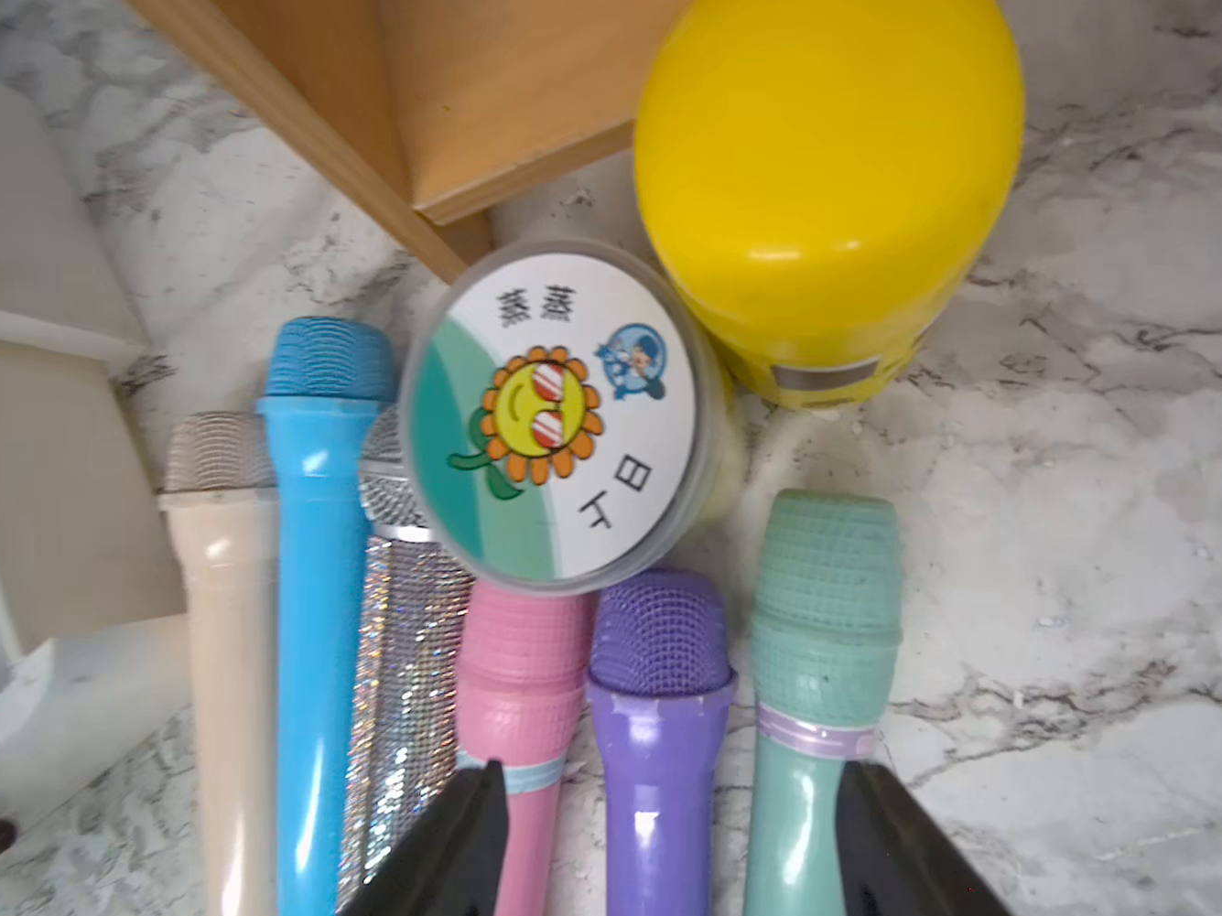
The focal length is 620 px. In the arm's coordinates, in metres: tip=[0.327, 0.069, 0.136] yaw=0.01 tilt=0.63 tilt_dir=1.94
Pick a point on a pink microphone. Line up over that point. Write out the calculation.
Pink microphone: at (524, 646)
Going straight down, the gripper lands at: (736, 669)
Gap right in the image ≈ -0.067 m
Gap up in the image ≈ 0.006 m
Image right, in the arm's axes = (cos(yaw), sin(yaw)) = (cos(0.01), sin(0.01)) = (1.000, 0.010)
Image up, in the arm's axes = (-sin(yaw), cos(yaw)) = (-0.010, 1.000)
Move = gap right × image right + gap up × image up = -0.067 × (1.000, 0.010) + 0.006 × (-0.010, 1.000) = (-0.067, 0.005) m
New position = tip + move = (0.327, 0.069) + (-0.067, 0.005) = (0.260, 0.074) m
Length of the move = √((-0.067)² + 0.005²) = 0.067 m
Lined up already (within 0.02 m)? 0.067 ≥ 0.02, so no
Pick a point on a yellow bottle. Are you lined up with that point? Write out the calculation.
Yellow bottle: at (828, 123)
Going straight down, the gripper lands at: (736, 669)
Gap right in the image ≈ 0.027 m
Gap up in the image ≈ 0.106 m
Image right, in the arm's axes = (cos(yaw), sin(yaw)) = (cos(0.01), sin(0.01)) = (1.000, 0.010)
Image up, in the arm's axes = (-sin(yaw), cos(yaw)) = (-0.010, 1.000)
Move = gap right × image right + gap up × image up = 0.027 × (1.000, 0.010) + 0.106 × (-0.010, 1.000) = (0.026, 0.106) m
New position = tip + move = (0.327, 0.069) + (0.026, 0.106) = (0.353, 0.175) m
Length of the move = √(0.026² + 0.106²) = 0.109 m
Lined up (within 0.02 m)? 0.109 ≥ 0.02, so no
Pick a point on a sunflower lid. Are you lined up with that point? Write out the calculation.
Sunflower lid: at (560, 402)
Going straight down, the gripper lands at: (736, 669)
Gap right in the image ≈ -0.035 m
Gap up in the image ≈ 0.068 m
Image right, in the arm's axes = (cos(yaw), sin(yaw)) = (cos(0.01), sin(0.01)) = (1.000, 0.010)
Image up, in the arm's axes = (-sin(yaw), cos(yaw)) = (-0.010, 1.000)
Move = gap right × image right + gap up × image up = -0.035 × (1.000, 0.010) + 0.068 × (-0.010, 1.000) = (-0.036, 0.068) m
New position = tip + move = (0.327, 0.069) + (-0.036, 0.068) = (0.291, 0.137) m
Length of the move = √((-0.036)² + 0.068²) = 0.077 m
Lined up (within 0.02 m)? 0.077 ≥ 0.02, so no
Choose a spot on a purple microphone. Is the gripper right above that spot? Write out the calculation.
Purple microphone: at (658, 669)
Going straight down, the gripper lands at: (736, 669)
Gap right in the image ≈ -0.022 m
Gap up in the image ≈ 0.001 m
Image right, in the arm's axes = (cos(yaw), sin(yaw)) = (cos(0.01), sin(0.01)) = (1.000, 0.010)
Image up, in the arm's axes = (-sin(yaw), cos(yaw)) = (-0.010, 1.000)
Move = gap right × image right + gap up × image up = -0.022 × (1.000, 0.010) + 0.001 × (-0.010, 1.000) = (-0.022, 0.001) m
New position = tip + move = (0.327, 0.069) + (-0.022, 0.001) = (0.305, 0.070) m
Length of the move = √((-0.022)² + 0.001²) = 0.022 m
Lined up (within 0.02 m)? 0.022 ≥ 0.02, so no
